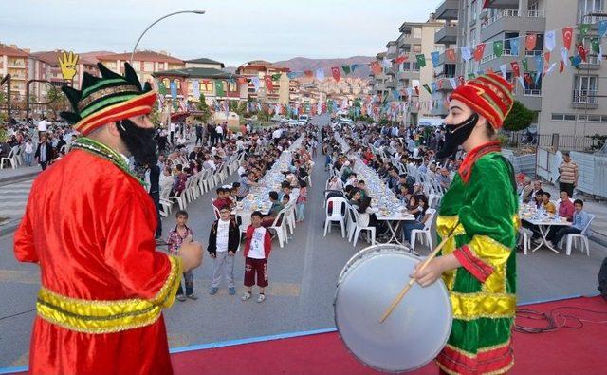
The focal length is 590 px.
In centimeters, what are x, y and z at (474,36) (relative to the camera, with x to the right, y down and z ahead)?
(1325, -1167, 4569)

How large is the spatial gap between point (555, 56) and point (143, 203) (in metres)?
36.7

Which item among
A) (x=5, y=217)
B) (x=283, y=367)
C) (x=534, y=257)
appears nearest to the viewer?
(x=283, y=367)

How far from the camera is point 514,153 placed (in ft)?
88.4

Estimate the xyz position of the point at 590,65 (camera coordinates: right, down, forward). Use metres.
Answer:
(17.02, -7.20, 35.03)

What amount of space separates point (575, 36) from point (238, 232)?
30.8 meters

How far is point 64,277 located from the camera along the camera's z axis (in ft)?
8.71

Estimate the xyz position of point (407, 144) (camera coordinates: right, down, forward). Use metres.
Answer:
(6.23, -2.56, 35.41)

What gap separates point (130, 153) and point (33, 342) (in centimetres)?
100

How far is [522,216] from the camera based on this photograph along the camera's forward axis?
11.6m

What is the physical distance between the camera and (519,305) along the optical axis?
6.54 meters

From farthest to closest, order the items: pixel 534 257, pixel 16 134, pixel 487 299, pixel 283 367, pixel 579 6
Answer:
1. pixel 579 6
2. pixel 16 134
3. pixel 534 257
4. pixel 283 367
5. pixel 487 299

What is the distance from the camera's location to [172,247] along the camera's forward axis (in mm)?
7695

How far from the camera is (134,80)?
114 inches

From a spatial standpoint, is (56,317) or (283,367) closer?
(56,317)

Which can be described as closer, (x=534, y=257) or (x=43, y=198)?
(x=43, y=198)

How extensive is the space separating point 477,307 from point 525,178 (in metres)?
13.1

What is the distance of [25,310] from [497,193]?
6169mm

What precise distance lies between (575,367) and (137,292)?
13.1ft

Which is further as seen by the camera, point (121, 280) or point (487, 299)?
point (487, 299)

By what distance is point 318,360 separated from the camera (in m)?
5.07

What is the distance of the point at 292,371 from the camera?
4.85 meters

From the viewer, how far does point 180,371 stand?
189 inches
